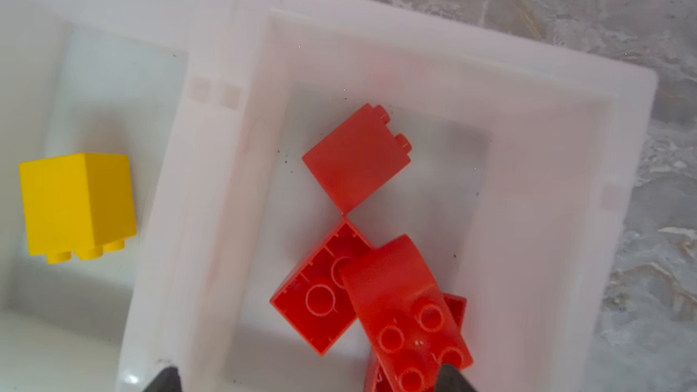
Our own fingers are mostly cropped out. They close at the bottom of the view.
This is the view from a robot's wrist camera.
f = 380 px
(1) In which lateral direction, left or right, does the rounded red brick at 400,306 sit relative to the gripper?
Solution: From what I can see, right.
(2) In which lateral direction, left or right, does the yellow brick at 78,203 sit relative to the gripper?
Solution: From what I can see, left.
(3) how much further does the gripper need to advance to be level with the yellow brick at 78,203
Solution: The yellow brick at 78,203: 2.9 inches.
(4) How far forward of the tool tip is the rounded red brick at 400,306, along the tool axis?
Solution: That'd be 1.7 inches.
